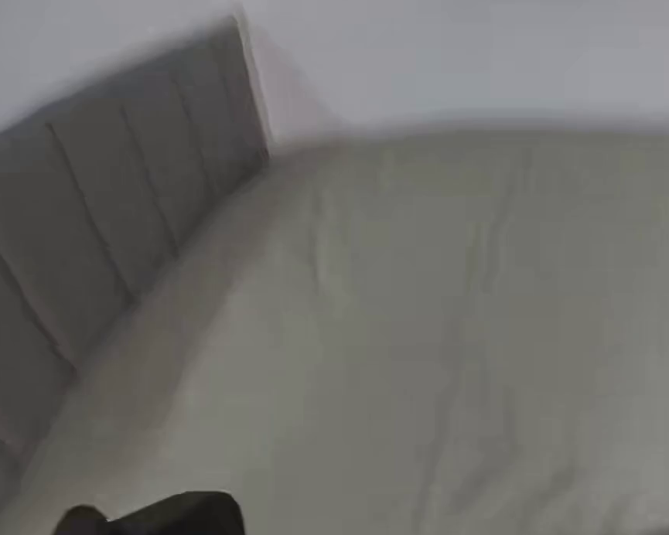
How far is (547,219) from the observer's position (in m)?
0.648

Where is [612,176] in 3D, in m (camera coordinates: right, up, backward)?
(0.530, 0.191, -0.729)

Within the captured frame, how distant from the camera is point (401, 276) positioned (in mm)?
617

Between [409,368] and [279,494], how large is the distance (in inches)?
7.63

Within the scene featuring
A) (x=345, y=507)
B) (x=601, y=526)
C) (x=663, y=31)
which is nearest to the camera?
(x=601, y=526)

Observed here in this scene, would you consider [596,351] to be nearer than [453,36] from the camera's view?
Yes

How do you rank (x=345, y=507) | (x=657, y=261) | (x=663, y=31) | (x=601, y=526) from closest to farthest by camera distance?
(x=601, y=526) → (x=345, y=507) → (x=657, y=261) → (x=663, y=31)

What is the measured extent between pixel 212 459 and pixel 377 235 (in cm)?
44.0

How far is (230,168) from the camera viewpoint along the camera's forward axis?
98.9 centimetres

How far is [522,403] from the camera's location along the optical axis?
1.277ft

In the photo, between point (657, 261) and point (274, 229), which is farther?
point (274, 229)

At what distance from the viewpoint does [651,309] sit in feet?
1.412

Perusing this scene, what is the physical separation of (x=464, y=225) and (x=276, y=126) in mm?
745

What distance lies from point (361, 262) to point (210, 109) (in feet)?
1.710

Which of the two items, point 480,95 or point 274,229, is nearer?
point 274,229

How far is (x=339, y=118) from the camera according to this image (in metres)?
1.164

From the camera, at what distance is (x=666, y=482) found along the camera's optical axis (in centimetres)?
26.7

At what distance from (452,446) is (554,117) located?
910 millimetres

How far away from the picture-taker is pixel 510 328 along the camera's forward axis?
1.563 feet

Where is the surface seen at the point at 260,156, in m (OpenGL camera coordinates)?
(-0.197, 0.279, -1.110)

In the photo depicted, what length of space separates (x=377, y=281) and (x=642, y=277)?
370 millimetres

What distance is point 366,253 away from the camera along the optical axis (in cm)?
69.4

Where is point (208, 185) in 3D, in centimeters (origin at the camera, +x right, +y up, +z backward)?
(-27.1, 17.0, -91.6)
